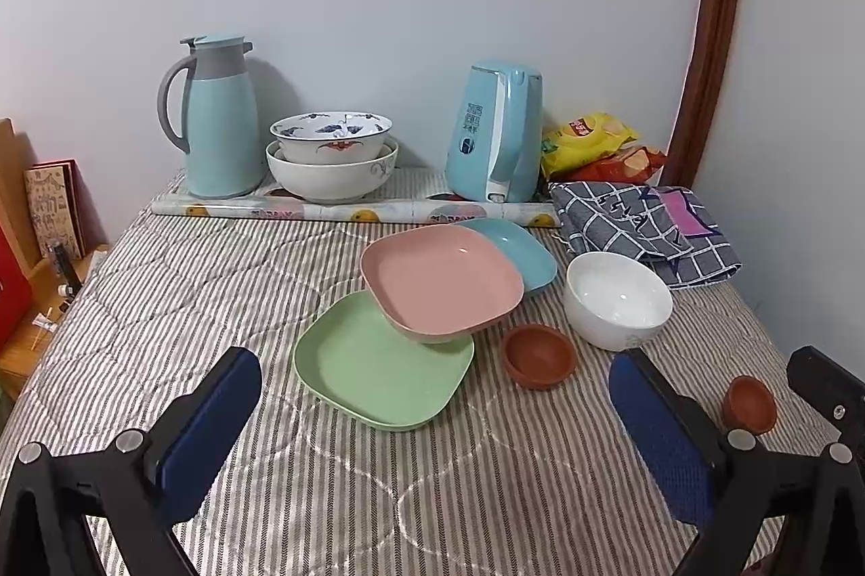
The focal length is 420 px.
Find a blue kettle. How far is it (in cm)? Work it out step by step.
Pixel: (494, 157)
Opposite edges: (489, 201), (502, 62)
Span in the image = sqrt((502 - 489)^2 + (201 - 62)^2) = 140 px
True span: about 20.0 cm
Distance from the camera = focal length * true span / span in the image = 420 * 20.0 / 140 = 60.0 cm
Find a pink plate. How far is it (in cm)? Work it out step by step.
Pixel: (441, 282)
Opposite edges: (378, 302), (506, 257)
Span in the image = sqrt((506 - 378)^2 + (302 - 257)^2) = 136 px
True span: about 13.8 cm
Distance from the camera = focal length * true span / span in the image = 420 * 13.8 / 136 = 42.6 cm
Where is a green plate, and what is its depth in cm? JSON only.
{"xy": [381, 377], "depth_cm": 35.5}
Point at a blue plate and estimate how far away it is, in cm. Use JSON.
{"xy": [509, 236], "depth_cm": 53.7}
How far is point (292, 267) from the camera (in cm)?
47.5
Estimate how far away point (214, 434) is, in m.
0.077
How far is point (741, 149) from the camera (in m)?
0.615
